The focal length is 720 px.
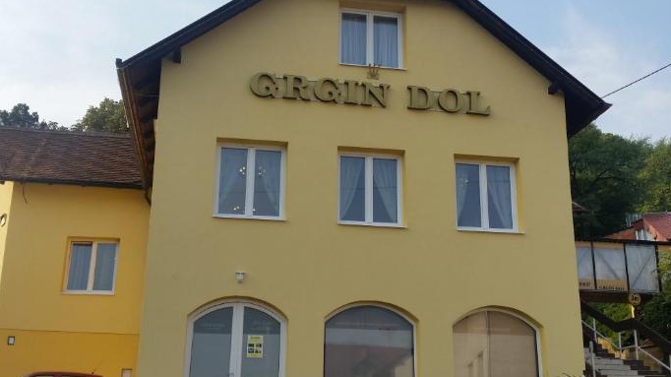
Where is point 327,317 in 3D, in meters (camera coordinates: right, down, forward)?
(-0.15, 2.40, 13.33)

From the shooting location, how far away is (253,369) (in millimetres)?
12931

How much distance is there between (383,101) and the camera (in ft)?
47.9

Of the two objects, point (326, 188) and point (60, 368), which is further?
point (60, 368)

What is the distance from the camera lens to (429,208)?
1421 cm

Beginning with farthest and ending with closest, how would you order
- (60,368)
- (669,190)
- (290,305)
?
(669,190) → (60,368) → (290,305)

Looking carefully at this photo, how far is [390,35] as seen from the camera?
15.5 meters

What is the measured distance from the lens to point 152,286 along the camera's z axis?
1283cm

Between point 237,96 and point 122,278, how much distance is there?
292 inches

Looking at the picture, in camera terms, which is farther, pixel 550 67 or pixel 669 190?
pixel 669 190

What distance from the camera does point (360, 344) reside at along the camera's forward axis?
1342 centimetres

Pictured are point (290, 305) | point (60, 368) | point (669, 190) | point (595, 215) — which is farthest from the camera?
point (669, 190)

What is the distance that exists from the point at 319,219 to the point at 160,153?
3.23 meters

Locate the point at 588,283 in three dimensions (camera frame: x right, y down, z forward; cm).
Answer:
(902, 339, 2526)

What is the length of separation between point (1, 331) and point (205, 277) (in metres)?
8.06

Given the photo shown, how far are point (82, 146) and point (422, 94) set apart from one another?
1212 cm

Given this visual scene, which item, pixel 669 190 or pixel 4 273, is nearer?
pixel 4 273

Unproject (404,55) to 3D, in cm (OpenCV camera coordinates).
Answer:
(148, -283, 1525)

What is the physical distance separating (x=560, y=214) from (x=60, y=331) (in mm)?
12656

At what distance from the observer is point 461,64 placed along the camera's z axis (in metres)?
15.4

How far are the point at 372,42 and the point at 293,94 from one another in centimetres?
226

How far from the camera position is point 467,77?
1531 centimetres

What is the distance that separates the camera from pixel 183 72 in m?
14.1
